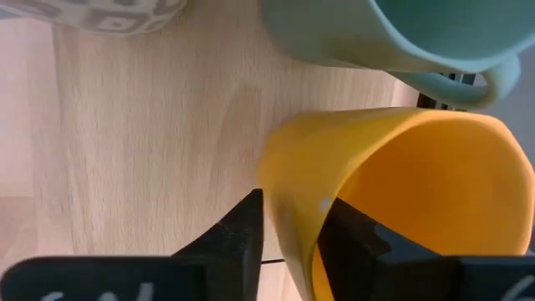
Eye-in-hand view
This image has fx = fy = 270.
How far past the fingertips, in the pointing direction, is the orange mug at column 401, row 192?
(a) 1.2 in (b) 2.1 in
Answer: a
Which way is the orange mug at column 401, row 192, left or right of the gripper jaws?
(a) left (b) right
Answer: b
